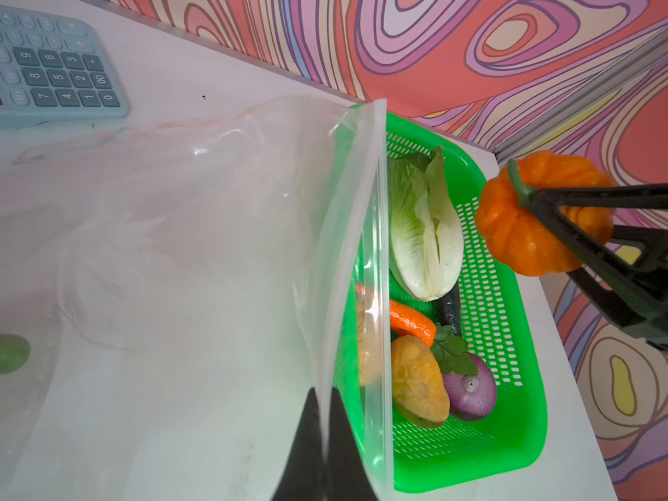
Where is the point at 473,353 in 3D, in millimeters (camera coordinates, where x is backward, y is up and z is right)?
(-364, -122, 175)

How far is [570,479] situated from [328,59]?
0.733 metres

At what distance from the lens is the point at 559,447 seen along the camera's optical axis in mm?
464

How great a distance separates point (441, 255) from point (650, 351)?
0.476 metres

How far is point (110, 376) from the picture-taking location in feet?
0.728

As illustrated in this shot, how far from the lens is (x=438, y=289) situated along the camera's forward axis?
14.19 inches

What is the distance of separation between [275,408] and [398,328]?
0.165 metres

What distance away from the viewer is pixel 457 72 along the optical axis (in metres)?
0.534

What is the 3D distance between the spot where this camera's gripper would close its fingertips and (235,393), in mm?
206

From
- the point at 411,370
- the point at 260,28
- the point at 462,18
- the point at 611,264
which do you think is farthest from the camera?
the point at 462,18

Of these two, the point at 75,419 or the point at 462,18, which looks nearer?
the point at 75,419

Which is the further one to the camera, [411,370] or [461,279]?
[461,279]

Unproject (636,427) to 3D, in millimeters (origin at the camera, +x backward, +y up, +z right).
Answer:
(-522, -291, 531)

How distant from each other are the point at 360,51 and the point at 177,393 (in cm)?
51.9

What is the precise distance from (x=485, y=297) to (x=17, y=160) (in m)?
0.538

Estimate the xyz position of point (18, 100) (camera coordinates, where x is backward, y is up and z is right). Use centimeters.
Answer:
(-23.3, 12.3, -27.8)

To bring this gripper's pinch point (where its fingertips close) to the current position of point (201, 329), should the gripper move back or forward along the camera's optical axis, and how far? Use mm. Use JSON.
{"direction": "forward", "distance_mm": 172}

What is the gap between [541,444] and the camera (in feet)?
1.015

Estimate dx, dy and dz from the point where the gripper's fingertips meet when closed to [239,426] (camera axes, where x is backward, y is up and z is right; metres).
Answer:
(-0.162, -0.102, -0.082)

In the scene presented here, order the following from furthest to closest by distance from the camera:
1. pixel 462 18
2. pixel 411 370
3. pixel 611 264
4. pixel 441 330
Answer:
1. pixel 462 18
2. pixel 441 330
3. pixel 411 370
4. pixel 611 264

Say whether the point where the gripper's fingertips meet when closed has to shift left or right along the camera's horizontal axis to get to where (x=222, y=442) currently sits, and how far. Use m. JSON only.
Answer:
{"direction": "left", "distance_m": 0.094}

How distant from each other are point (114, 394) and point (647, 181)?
0.839m

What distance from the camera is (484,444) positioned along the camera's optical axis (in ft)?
0.982

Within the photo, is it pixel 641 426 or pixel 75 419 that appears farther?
pixel 641 426

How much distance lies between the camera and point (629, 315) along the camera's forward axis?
18.3 cm

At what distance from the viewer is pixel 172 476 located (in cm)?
22.3

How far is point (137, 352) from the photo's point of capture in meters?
0.236
